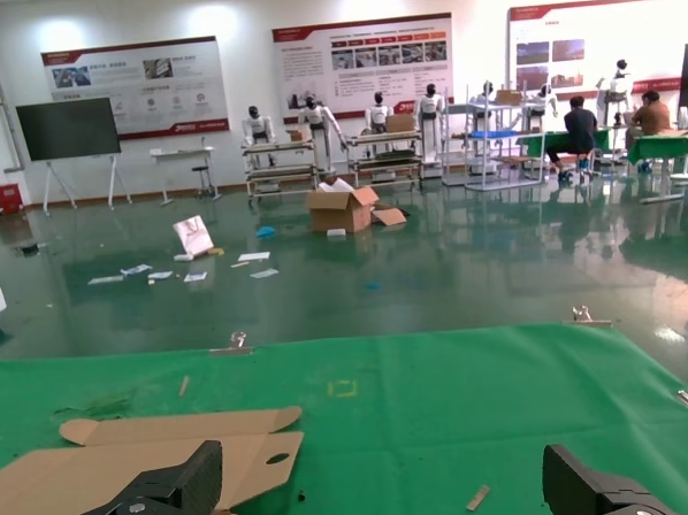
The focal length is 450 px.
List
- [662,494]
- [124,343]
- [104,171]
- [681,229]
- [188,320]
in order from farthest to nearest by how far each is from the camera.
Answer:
[104,171] > [681,229] > [188,320] > [124,343] > [662,494]

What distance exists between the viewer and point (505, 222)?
4.29 meters

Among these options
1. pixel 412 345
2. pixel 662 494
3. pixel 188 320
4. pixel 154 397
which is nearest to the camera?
pixel 662 494

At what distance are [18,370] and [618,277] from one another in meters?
3.09

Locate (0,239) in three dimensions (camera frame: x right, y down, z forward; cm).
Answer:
(-392.0, -20.2, 519.3)

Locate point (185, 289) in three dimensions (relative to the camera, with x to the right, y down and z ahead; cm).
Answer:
(-114.2, 23.0, 328.0)

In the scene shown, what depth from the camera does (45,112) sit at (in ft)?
18.98

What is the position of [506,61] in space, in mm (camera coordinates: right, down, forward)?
(2116, -2551, 5795)

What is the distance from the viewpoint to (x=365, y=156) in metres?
6.04

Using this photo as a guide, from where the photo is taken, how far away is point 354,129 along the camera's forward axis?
6.04 metres

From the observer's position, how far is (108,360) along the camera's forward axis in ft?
2.51

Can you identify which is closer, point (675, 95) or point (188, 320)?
point (188, 320)

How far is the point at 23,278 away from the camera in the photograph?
12.425 feet

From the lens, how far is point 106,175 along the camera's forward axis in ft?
20.21

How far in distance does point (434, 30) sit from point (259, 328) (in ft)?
15.88

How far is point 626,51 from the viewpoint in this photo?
5.48 meters

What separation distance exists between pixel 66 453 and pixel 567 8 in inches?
262.94

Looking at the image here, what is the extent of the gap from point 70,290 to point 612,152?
6155 millimetres

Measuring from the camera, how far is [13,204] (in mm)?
6015

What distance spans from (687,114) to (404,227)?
3.45 metres

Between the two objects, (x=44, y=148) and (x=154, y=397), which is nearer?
(x=154, y=397)

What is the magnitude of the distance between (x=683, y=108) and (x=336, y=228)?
4.17 m
